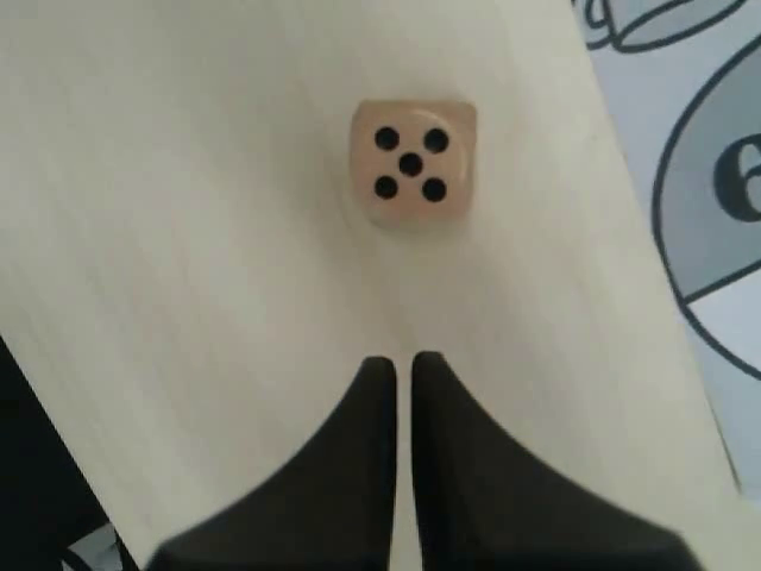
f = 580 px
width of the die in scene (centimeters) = 2.9
